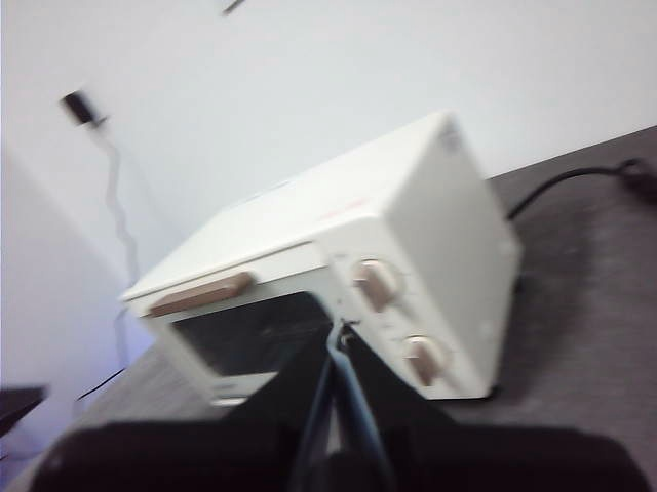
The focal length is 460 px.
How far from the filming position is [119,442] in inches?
2.12

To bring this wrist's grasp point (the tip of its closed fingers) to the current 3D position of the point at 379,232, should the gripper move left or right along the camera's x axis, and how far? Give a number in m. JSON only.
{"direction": "right", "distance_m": 0.029}

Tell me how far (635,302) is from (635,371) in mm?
79

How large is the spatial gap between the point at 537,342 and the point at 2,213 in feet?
4.01

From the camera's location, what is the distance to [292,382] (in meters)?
0.09

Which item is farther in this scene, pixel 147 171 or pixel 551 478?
pixel 147 171

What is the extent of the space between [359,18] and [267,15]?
0.538 feet

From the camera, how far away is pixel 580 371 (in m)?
0.37

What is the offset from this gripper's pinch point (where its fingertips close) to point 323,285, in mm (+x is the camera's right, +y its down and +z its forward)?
(-10, 7, 234)

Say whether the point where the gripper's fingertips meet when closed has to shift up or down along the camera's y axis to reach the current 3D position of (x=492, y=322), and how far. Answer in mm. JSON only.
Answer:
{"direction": "down", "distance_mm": 42}

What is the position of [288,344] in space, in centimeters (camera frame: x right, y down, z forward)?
(-4.5, 9.6, 44.0)

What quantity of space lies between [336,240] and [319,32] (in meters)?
0.55

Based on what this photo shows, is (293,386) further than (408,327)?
No

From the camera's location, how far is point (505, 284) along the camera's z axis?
1.461ft

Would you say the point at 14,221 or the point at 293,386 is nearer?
the point at 293,386

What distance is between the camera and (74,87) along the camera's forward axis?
1057mm

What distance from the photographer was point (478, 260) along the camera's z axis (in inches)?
16.22

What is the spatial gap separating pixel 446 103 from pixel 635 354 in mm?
504

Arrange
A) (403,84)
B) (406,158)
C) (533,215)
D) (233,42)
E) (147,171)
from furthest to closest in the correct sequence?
(147,171)
(233,42)
(403,84)
(533,215)
(406,158)

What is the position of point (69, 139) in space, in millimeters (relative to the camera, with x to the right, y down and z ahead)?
(-678, -266, 1182)

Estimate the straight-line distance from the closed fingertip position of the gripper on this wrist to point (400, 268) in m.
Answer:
0.20

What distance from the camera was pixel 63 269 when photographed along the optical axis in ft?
3.86

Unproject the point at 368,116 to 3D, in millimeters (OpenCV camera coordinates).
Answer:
(55, -226, 813)

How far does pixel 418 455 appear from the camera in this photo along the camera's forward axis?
5.4 centimetres

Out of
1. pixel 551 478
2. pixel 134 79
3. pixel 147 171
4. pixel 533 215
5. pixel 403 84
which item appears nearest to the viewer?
pixel 551 478

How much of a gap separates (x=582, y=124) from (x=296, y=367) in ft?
2.38

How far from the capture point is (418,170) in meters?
0.37
